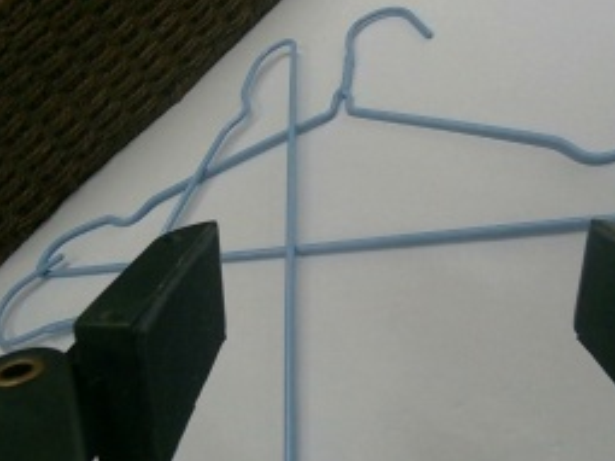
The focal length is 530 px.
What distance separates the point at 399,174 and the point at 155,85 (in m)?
0.21

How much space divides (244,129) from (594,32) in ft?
0.71

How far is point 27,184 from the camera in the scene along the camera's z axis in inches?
14.43

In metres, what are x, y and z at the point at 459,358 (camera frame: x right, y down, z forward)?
(0.060, 0.051, 0.203)

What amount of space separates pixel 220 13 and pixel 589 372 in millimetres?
355

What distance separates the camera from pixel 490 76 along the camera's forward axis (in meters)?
0.29

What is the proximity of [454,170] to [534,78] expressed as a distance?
0.235 feet

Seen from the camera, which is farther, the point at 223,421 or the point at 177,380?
the point at 223,421

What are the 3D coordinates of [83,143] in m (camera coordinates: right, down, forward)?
(-0.155, -0.061, 0.379)

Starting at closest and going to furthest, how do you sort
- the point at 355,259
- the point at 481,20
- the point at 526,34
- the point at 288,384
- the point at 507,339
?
the point at 507,339 < the point at 288,384 < the point at 355,259 < the point at 526,34 < the point at 481,20

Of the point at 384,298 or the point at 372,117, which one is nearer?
the point at 384,298

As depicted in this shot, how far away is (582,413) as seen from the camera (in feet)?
0.56

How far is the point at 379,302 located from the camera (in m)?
0.23

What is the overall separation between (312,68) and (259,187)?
0.10 m

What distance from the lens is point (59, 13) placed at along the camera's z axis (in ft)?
1.12

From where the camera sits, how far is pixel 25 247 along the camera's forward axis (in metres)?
0.38

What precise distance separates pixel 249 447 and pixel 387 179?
145 mm

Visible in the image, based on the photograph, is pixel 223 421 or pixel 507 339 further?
pixel 223 421

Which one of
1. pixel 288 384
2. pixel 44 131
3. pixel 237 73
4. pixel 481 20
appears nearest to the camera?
pixel 288 384

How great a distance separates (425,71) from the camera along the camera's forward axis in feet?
1.03

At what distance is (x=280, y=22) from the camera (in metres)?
0.41

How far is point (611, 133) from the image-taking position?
0.763ft

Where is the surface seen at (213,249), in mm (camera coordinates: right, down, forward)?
(-17, 4, 100)
